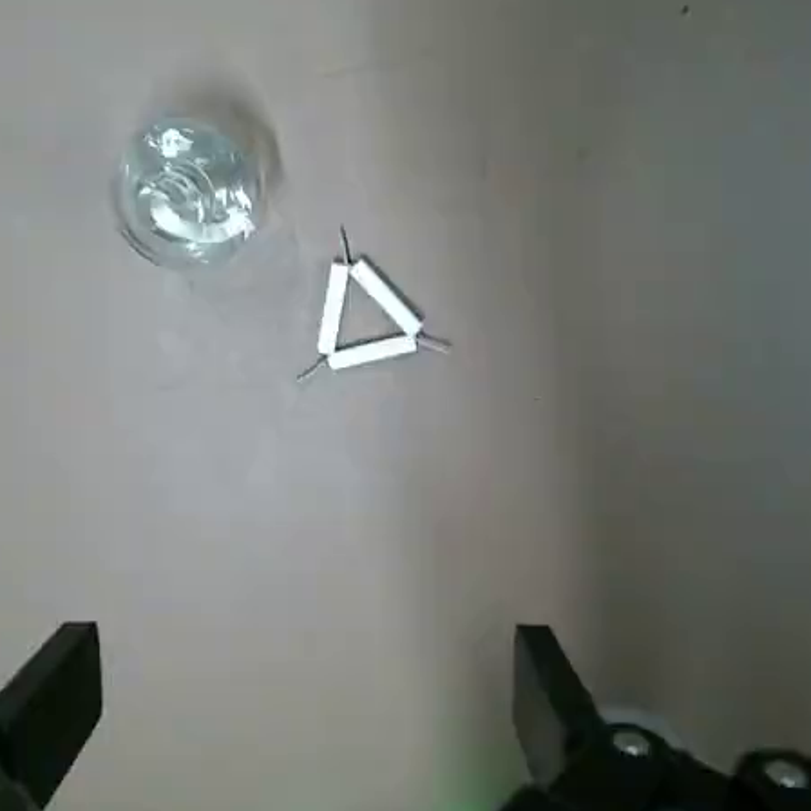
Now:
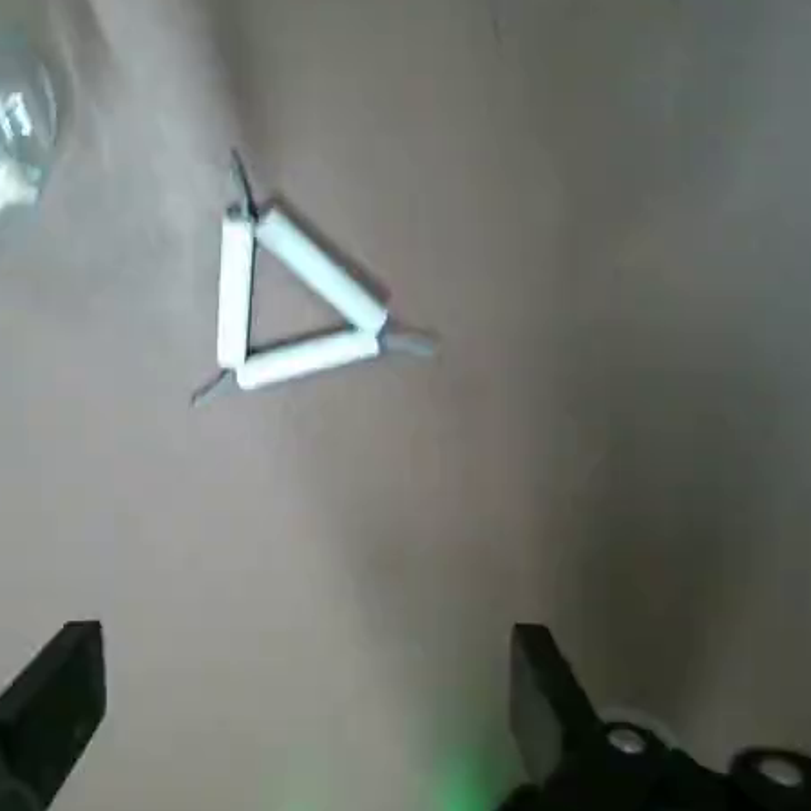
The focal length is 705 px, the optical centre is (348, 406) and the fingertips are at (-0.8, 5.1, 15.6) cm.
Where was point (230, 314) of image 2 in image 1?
[328, 321]
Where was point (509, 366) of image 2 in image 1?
[497, 365]
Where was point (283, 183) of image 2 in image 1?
[367, 249]
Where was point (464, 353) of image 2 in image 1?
[471, 354]
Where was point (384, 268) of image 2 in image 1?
[422, 301]
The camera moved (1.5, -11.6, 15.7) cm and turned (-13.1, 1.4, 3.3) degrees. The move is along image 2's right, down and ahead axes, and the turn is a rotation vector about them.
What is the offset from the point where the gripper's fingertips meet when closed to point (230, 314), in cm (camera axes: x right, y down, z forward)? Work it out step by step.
In image 1: (328, 321)
Lens distortion: small
Without the rotation = (328, 321) rotated by (13.1, -1.4, -3.3) degrees = (299, 152)
Shift in y = 152 - 314 = -162 px
Pixels from centre = 152 - 406 = -254 px
Depth = (focal length × move down - pixels from centre × move ahead) / shift = (705 × (-11.6) - (-254) × 15.7) / (-162) = (-8178 - (-3987.8)) / (-162) = -4190.2 / (-162) = 25.9 cm
Right of the camera = (x - centre x) × depth / focal length = (230 - 348) × 25.9 / 705 = -4.3 cm
Down from the camera = (y - centre y) × depth / focal length = (314 - 406) × 25.9 / 705 = -3.4 cm
Offset = (right, down, depth) - fingertips = (-4.3, -3.4, 25.9) - (-0.8, 5.1, 15.6) = (-3.5, -8.5, 10.3) cm
If I closed now, would that point be between the fingertips? no
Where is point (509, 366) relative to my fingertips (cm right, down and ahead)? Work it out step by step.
In image 1: (497, 365)
Lens distortion: small
Without the rotation = (497, 365) rotated by (13.1, -1.4, -3.3) degrees = (477, 190)
Shift in y = 190 - 366 = -176 px
Pixels from centre = 190 - 406 = -216 px
Depth = (focal length × move down - pixels from centre × move ahead) / shift = (705 × (-11.6) - (-216) × 15.7) / (-176) = (-8178 - (-3391.2)) / (-176) = -4786.8 / (-176) = 27.2 cm
Right of the camera = (x - centre x) × depth / focal length = (509 - 348) × 27.2 / 705 = 6.2 cm
Down from the camera = (y - centre y) × depth / focal length = (366 - 406) × 27.2 / 705 = -1.5 cm
Offset = (right, down, depth) - fingertips = (6.2, -1.5, 27.2) - (-0.8, 5.1, 15.6) = (7.0, -6.6, 11.6) cm
If I closed now, would that point be between the fingertips? no
